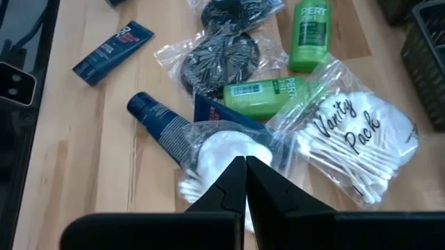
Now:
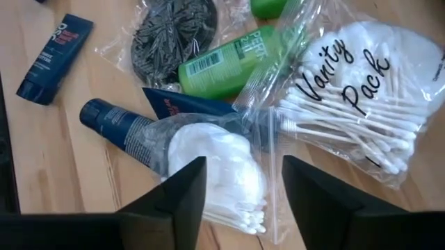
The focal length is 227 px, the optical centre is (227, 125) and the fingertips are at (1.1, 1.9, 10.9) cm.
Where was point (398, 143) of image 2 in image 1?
[377, 179]
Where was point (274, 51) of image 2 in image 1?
[302, 95]
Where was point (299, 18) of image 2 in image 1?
[324, 78]
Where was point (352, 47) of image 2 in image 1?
[356, 107]
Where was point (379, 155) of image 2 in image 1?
[362, 187]
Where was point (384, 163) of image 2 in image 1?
[365, 193]
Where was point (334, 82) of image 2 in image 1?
[340, 128]
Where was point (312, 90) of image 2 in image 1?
[324, 129]
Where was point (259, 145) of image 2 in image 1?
[279, 158]
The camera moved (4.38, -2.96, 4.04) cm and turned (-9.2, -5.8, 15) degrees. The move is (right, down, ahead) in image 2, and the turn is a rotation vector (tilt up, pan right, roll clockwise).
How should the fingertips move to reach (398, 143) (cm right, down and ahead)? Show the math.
In image 1: (377, 179)
Lens distortion: small
With the camera's turn undone = (377, 179) rotated by (9.2, 5.8, -15) degrees = (415, 99)
Shift in y = 99 − 143 = -44 px
Pixels from centre = 99 − 125 = -26 px
Depth = (focal length × move down − pixels from centre × move ahead) / shift = (227 × (-2.96) − (-26) × 4.04) / (-44) = (-671.92 − (-105.04)) / (-44) = -566.88 / (-44) = 12.9 cm
Right of the camera ≈ 9.9 cm
Down from the camera ≈ 1.0 cm
From the fingertips = (right, down, depth) − fingertips = (9.9, 1.0, 12.9) − (1.1, 1.9, 10.9) = (8.8, -0.9, 2.0) cm
Between the fingers? no
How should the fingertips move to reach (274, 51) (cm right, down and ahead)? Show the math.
In image 1: (302, 95)
Lens distortion: small
With the camera's turn undone = (302, 95) rotated by (9.2, 5.8, -15) degrees = (316, 32)
Shift in x = 316 − 274 = 42 px
Pixels from centre = 316 − 227 = 89 px
Depth = (focal length × move right − pixels from centre × move ahead) / shift = (227 × 4.38 − 89 × 4.04) / 42 = (994.26 − 359.56) / 42 = 634.7 / 42 = 15.1 cm
Right of the camera = (x − centre x) × depth / focal length = (274 − 227) × 15.1 / 227 = 3.1 cm
Down from the camera = (y − centre y) × depth / focal length = (51 − 125) × 15.1 / 227 = -4.9 cm
From the fingertips = (right, down, depth) − fingertips = (3.1, -4.9, 15.1) − (1.1, 1.9, 10.9) = (2.0, -6.8, 4.2) cm
Between the fingers? no
